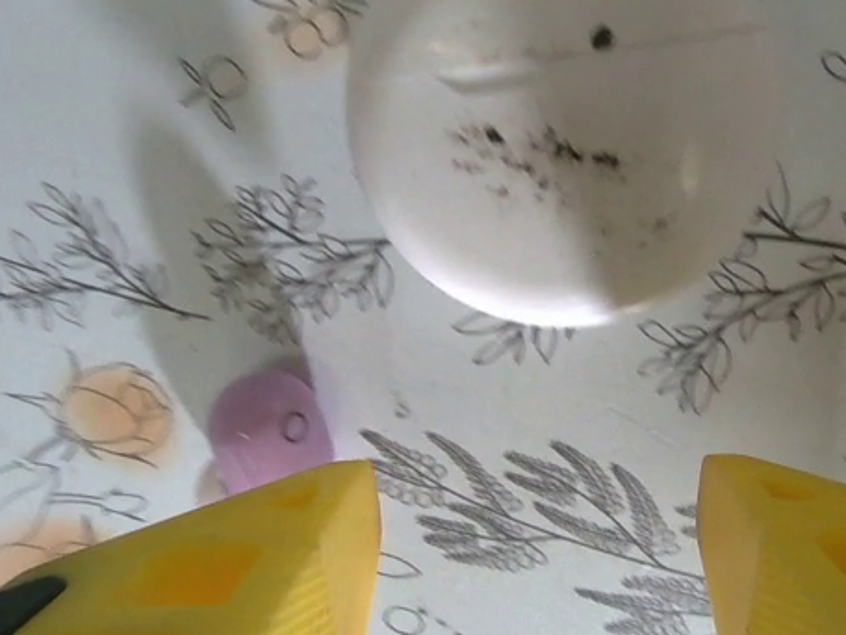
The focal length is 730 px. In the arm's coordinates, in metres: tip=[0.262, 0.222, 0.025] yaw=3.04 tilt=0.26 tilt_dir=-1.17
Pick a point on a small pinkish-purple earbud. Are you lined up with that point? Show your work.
Small pinkish-purple earbud: at (268, 431)
Spot straight below the gripper: (550, 438)
Offset right in the image ≈ -0.043 m
Offset up in the image ≈ 0.001 m
Image right, in the arm's axes = (cos(yaw), sin(yaw)) = (cos(3.04), sin(3.04)) = (-0.995, 0.101)
Image up, in the arm's axes = (-sin(yaw), cos(yaw)) = (-0.101, -0.995)
Move = offset right · image right + offset up · image up = -0.043 · (-0.995, 0.101) + 0.001 · (-0.101, -0.995) = (0.043, -0.005) m
Target = tip + move = (0.262, 0.222) + (0.043, -0.005) = (0.305, 0.217) m
Distance to move = √(0.043² + (-0.005)²) = 0.043 m
Lined up (within 0.02 m)? 0.043 ≥ 0.02, so no
